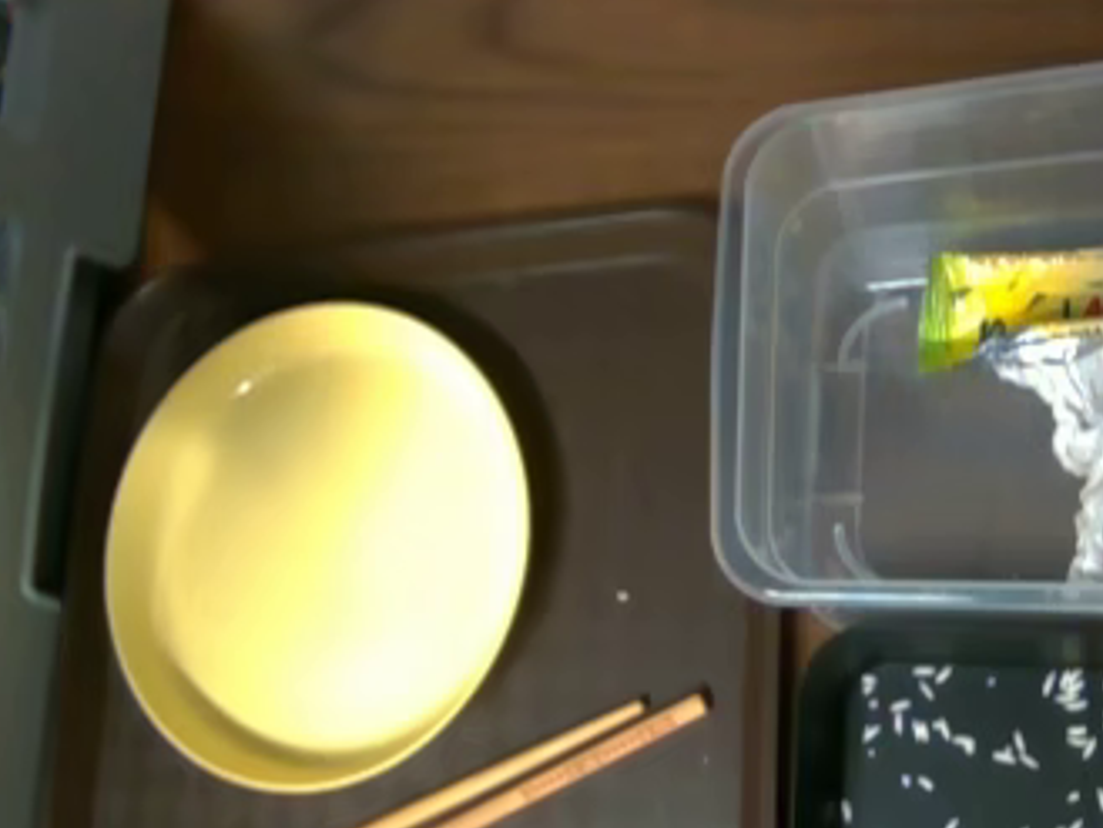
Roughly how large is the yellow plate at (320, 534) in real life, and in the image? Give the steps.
True span ≈ 18.4 cm
Edge pixels: (318, 306), (318, 789)
Apparent span = 789 - 306 = 483 px
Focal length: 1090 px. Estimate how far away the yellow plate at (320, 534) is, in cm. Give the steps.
Distance from the camera = focal length × true span / apparent span = 1090 × 18.4 / 483 = 41.5 cm
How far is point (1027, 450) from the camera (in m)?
0.345
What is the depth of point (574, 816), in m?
0.381
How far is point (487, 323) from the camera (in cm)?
42.0
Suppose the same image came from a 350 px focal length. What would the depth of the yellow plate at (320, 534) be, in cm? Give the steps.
Distance from the camera = focal length × true span / apparent span = 350 × 18.4 / 483 = 13.3 cm
